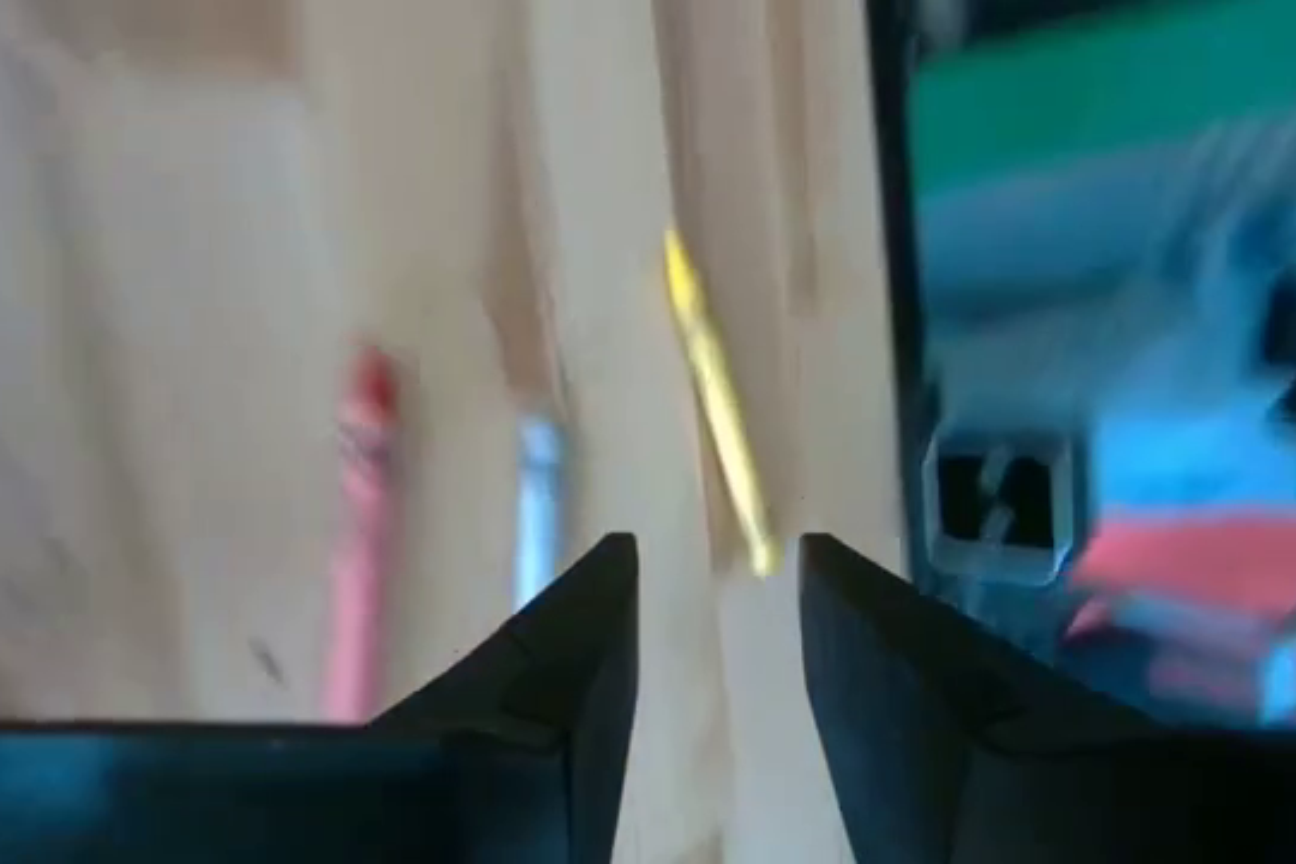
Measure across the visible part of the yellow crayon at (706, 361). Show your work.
Physical size ~ 10.2 cm
Endpoints: (667, 229), (770, 572)
Size in the image = sqrt((770 - 667)**2 + (572 - 229)**2) = 358 px
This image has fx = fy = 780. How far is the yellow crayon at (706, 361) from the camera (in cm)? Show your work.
Distance from the camera = focal length * physical size / size in the image = 780 * 10.2 / 358 = 22.2 cm
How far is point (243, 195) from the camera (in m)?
0.137
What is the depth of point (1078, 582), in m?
0.258
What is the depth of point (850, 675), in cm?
8.3
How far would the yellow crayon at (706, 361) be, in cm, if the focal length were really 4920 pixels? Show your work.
Distance from the camera = focal length * physical size / size in the image = 4920 * 10.2 / 358 = 140.2 cm
